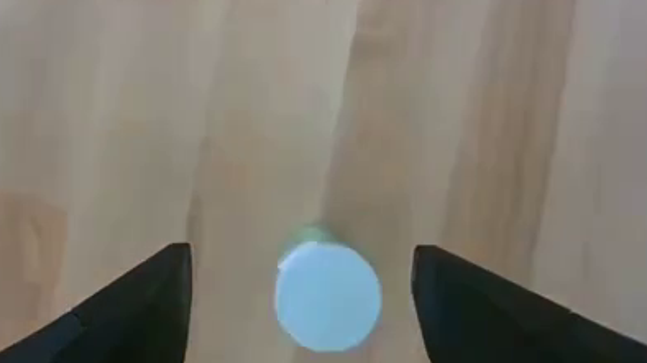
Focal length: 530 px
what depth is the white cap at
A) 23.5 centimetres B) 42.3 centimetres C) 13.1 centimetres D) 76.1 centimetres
C) 13.1 centimetres
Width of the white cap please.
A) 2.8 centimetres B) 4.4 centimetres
A) 2.8 centimetres
